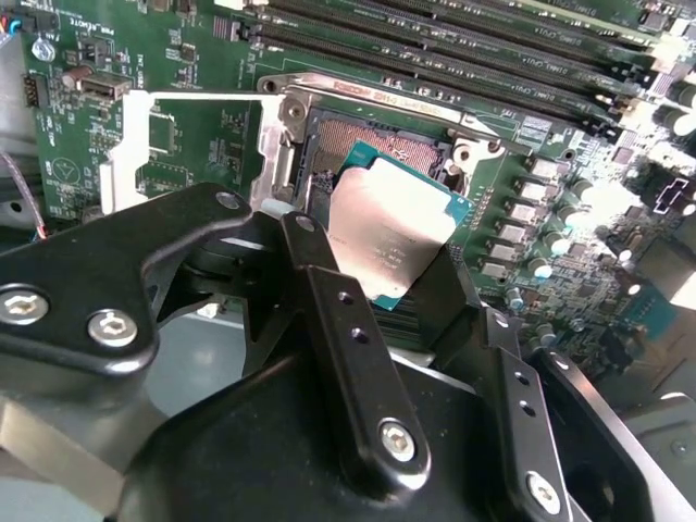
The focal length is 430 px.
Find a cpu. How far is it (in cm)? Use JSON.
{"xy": [392, 234], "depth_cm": 14.8}
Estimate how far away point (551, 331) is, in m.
0.22
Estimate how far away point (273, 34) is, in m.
0.16
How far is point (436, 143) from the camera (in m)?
0.17
